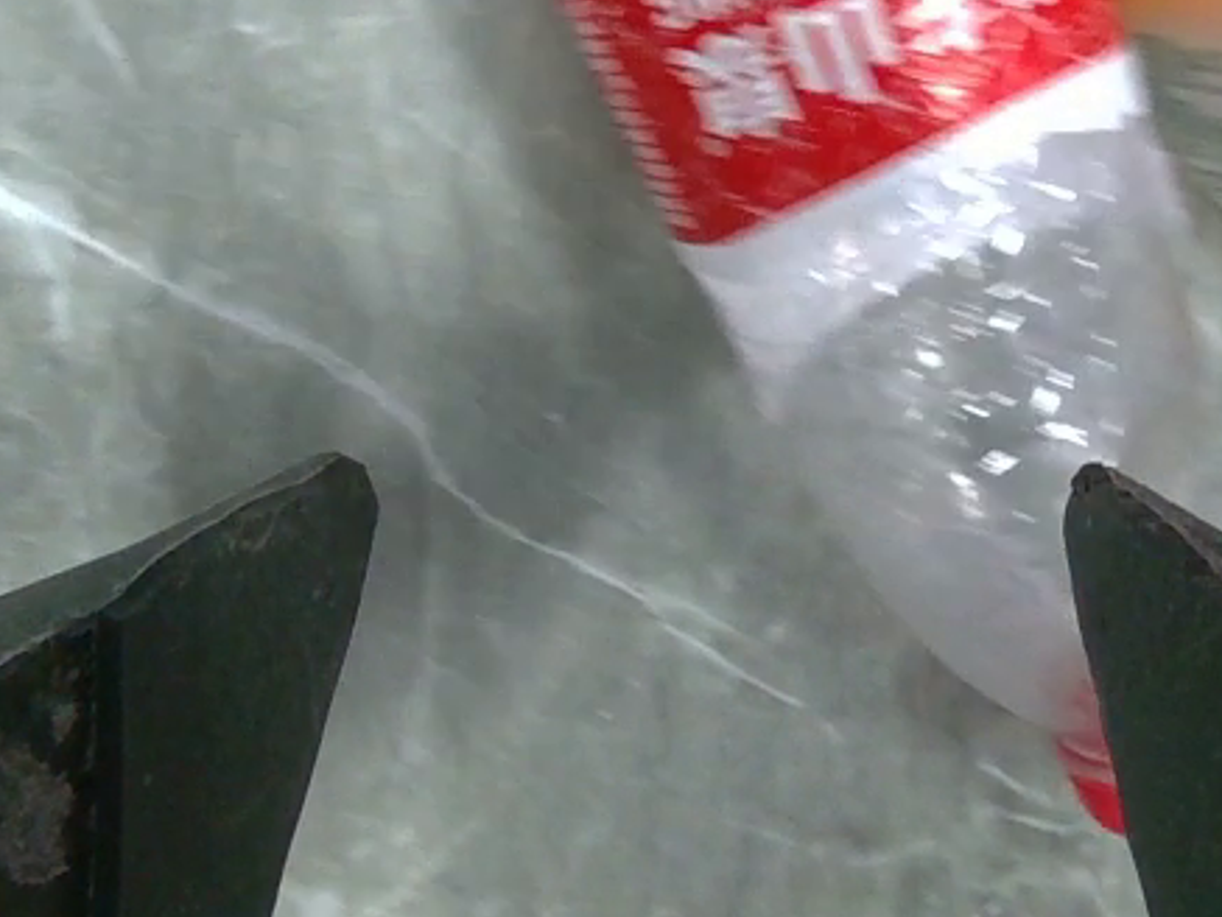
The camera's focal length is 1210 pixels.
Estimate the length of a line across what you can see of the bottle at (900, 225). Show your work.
Physical size ≈ 6.4 cm
Edges: (705, 284), (1158, 148)
Size in pixels = √((1158 - 705)² + (284 - 148)²) = 473 px
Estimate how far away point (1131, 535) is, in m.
0.12
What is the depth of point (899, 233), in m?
0.15
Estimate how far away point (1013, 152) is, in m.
0.15
